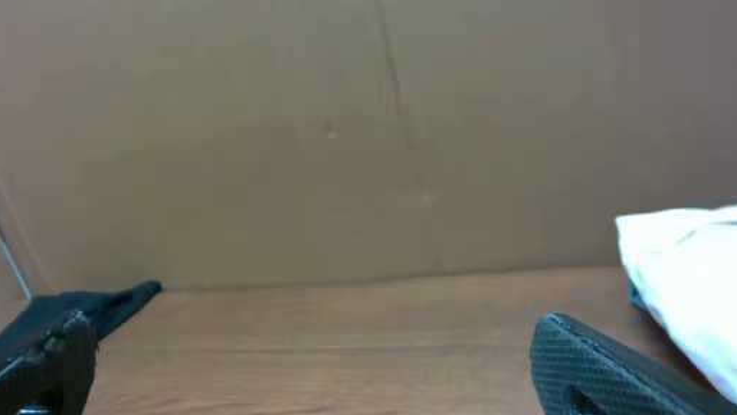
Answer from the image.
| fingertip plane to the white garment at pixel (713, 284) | 21.9cm |
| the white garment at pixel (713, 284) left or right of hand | right |
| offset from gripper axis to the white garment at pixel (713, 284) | 31.0cm right, 16.2cm down |
